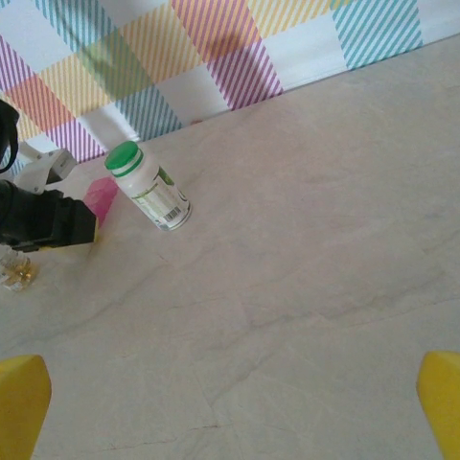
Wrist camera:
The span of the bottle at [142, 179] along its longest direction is 11.2 cm.
